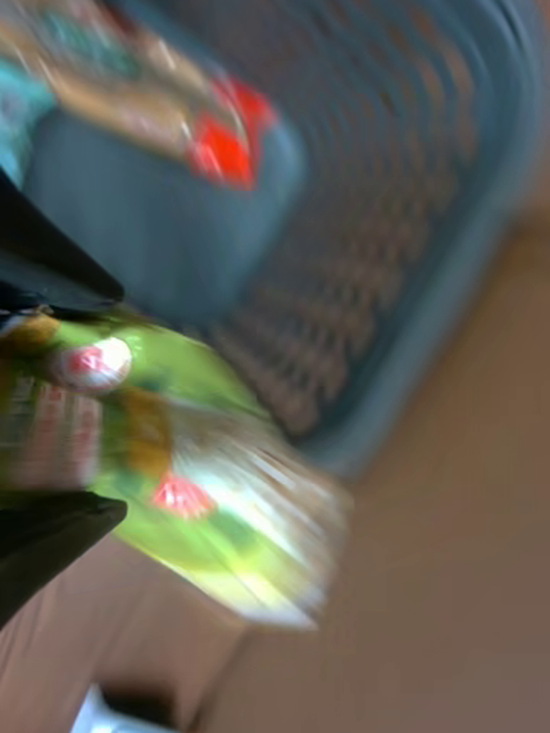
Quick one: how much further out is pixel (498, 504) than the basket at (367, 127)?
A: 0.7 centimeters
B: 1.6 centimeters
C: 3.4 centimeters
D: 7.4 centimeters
D
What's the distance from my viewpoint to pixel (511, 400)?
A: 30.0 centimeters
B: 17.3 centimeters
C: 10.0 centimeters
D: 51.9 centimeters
D
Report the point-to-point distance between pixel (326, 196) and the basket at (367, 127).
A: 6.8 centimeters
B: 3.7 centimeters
A
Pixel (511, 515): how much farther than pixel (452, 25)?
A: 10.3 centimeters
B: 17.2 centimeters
B
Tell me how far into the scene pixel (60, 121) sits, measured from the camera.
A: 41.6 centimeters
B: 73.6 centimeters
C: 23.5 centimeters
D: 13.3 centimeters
A
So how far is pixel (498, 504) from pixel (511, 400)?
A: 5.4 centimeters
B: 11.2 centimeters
B
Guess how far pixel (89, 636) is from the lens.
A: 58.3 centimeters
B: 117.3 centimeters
A
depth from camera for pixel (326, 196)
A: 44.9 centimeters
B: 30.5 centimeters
A
